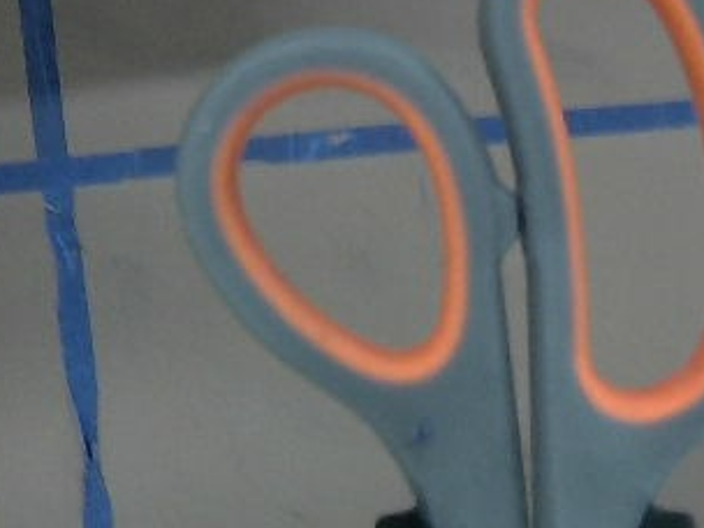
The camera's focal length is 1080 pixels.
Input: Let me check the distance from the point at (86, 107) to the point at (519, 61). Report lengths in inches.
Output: 9.8 in
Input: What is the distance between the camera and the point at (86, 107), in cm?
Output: 36.1 cm
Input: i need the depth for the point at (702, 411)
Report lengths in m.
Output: 0.143 m
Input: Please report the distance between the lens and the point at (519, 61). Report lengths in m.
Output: 0.139 m
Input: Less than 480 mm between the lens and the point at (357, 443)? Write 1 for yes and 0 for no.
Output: 1
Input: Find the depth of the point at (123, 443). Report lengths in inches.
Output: 14.8 in
